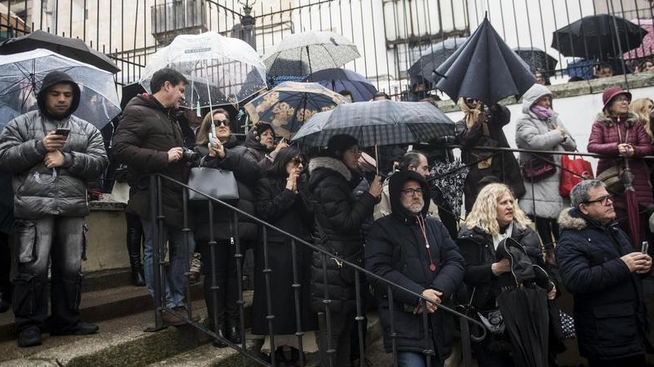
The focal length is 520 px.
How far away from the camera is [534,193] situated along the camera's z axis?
5.27 meters

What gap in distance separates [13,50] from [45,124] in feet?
5.32

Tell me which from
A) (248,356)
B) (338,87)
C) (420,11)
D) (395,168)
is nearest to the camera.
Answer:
(248,356)

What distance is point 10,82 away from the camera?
14.2 ft

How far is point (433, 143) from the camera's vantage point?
18.3 feet

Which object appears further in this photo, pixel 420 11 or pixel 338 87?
pixel 420 11

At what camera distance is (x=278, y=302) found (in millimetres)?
4084

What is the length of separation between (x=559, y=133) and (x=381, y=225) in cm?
248

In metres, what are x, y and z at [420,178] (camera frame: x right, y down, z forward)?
(0.70, -0.04, 3.86)

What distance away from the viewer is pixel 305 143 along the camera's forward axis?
13.9 ft

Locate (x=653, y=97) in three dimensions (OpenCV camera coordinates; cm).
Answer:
(421, -111, 662)

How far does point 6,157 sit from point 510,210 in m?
3.62

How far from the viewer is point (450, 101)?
774 cm

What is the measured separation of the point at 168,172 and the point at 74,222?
725 mm

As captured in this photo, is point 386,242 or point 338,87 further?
point 338,87

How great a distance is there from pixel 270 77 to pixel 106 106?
310cm

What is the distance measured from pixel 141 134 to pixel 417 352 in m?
2.52

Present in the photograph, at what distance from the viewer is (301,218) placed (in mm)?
4345

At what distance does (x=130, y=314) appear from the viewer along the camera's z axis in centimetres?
442

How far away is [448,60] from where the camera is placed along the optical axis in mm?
5263

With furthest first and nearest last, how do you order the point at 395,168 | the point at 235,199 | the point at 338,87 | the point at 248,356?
the point at 338,87 > the point at 395,168 > the point at 235,199 > the point at 248,356

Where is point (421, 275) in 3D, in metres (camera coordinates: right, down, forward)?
(0.67, 0.65, 3.68)
